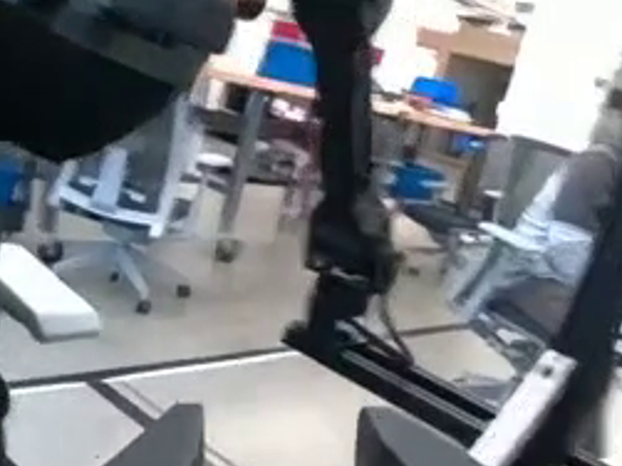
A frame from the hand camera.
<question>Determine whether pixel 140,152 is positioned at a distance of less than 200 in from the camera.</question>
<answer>Yes.</answer>
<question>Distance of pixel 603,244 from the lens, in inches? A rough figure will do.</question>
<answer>25 in.</answer>
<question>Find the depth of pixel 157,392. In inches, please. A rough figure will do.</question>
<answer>101 in.</answer>
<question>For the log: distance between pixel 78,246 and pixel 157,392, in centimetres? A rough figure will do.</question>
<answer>125 cm.</answer>
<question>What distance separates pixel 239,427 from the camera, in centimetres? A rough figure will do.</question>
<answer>249 cm.</answer>
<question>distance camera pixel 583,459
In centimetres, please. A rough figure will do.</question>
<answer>69 cm.</answer>
